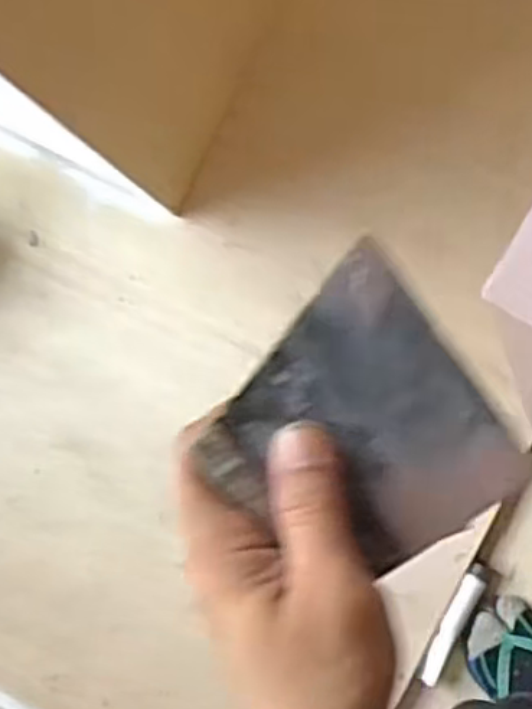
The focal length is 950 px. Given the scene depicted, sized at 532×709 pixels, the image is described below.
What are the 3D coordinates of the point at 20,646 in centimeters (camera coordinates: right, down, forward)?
(-43.8, 53.1, 173.7)

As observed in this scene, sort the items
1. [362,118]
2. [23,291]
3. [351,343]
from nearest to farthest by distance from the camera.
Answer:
[351,343]
[362,118]
[23,291]

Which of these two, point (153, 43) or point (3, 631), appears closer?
point (153, 43)

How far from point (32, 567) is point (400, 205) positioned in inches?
36.64

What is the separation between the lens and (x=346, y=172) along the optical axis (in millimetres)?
1208

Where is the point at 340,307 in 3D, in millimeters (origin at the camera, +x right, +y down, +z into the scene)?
(27, -16, 338)

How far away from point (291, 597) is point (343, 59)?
99.0 cm

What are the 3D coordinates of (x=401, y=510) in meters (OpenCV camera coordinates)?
(0.051, 0.059, 0.352)

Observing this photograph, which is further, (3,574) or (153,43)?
(3,574)

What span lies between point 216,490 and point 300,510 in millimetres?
31

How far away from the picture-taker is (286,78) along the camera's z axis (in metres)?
1.184

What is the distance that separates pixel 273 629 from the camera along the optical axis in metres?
0.309

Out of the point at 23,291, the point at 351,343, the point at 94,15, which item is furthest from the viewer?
the point at 23,291

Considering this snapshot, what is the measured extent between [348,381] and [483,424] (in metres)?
0.061

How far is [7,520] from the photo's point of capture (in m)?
1.649

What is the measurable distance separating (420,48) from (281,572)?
100.6 cm

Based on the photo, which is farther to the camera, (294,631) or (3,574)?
(3,574)

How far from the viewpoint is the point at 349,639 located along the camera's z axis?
0.308 m

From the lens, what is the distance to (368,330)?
1.114 ft

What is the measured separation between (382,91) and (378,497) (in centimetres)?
94.1

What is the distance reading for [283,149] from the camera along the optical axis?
118.9cm

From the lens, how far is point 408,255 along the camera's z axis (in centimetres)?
121.4

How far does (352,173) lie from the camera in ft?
3.963
